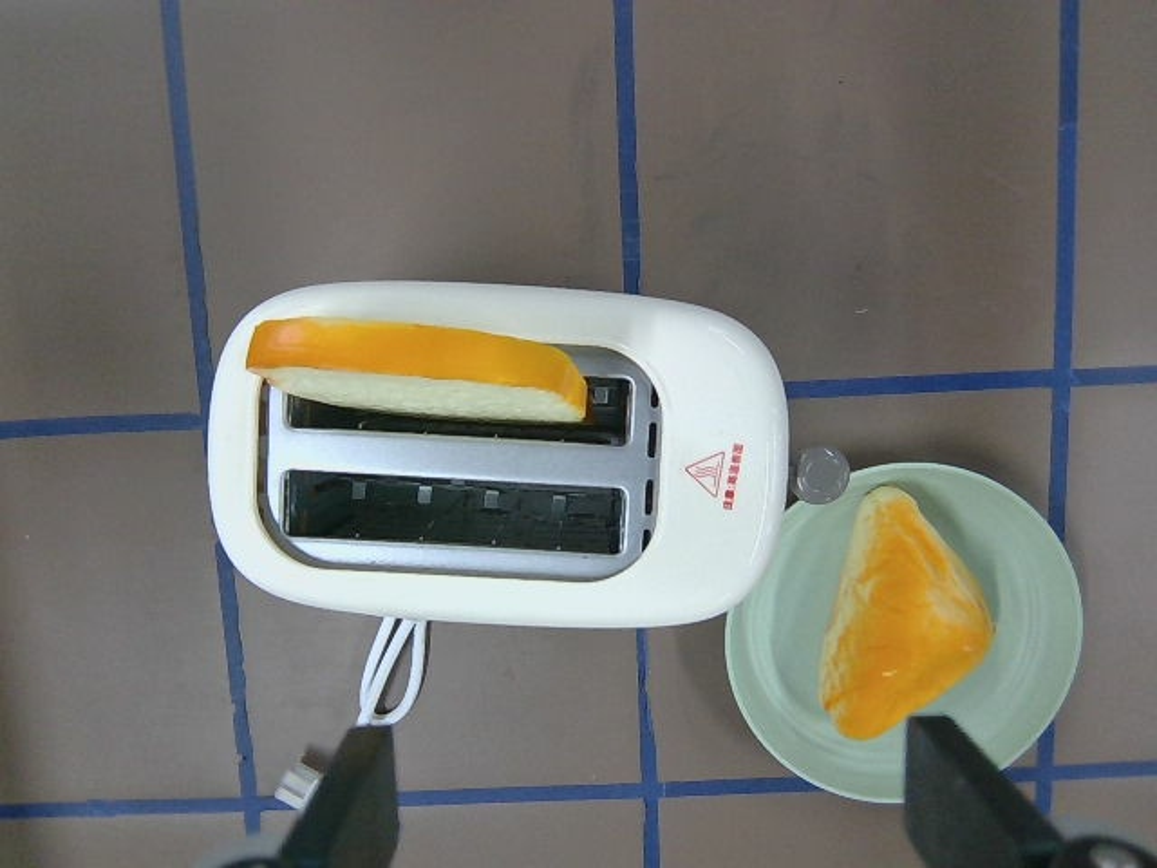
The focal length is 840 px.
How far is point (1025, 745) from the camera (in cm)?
48.2
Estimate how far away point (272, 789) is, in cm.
51.6
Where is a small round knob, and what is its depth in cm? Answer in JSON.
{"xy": [823, 474], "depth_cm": 33.5}
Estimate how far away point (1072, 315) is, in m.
0.47
